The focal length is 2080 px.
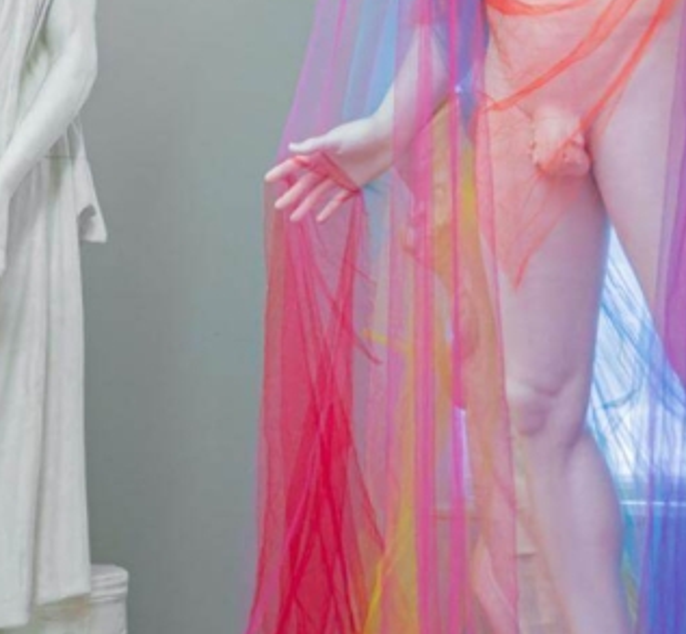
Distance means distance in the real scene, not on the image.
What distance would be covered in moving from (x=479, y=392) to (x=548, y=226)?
273 mm

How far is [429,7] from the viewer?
126 inches

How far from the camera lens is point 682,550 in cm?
286

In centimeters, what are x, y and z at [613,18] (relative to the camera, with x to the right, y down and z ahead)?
(40, -44, 306)

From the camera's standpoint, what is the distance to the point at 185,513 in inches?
177

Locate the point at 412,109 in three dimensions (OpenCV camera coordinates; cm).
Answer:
(11, -32, 321)

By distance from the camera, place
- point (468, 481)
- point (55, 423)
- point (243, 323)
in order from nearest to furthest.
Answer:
1. point (468, 481)
2. point (55, 423)
3. point (243, 323)

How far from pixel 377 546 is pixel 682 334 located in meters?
0.69

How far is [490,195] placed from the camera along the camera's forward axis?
3.10 m

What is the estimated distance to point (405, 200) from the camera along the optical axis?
10.5ft

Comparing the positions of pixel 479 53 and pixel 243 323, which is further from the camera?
pixel 243 323

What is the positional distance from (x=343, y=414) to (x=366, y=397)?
5 cm

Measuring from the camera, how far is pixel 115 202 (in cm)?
452

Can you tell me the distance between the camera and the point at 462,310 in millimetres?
3125

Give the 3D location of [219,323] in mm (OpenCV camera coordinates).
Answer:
(-263, 13, 4465)

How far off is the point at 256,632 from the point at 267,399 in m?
0.38

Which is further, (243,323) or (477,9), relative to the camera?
(243,323)

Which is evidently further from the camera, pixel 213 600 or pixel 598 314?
pixel 213 600

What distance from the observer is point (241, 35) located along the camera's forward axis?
14.6 ft

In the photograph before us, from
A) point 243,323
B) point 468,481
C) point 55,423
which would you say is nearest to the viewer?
point 468,481

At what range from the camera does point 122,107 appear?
4522mm

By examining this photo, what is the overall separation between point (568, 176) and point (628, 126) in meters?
0.12

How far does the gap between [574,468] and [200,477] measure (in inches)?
58.7
